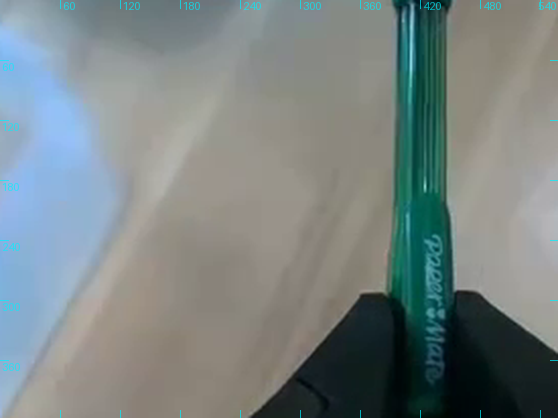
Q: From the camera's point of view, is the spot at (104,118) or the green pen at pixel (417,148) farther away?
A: The spot at (104,118)
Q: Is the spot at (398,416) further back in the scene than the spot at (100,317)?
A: No
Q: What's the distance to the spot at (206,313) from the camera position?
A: 20.3 cm
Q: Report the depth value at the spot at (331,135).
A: 21.2 cm
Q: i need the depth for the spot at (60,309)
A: 21.0 cm
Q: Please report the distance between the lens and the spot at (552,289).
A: 18.6 cm
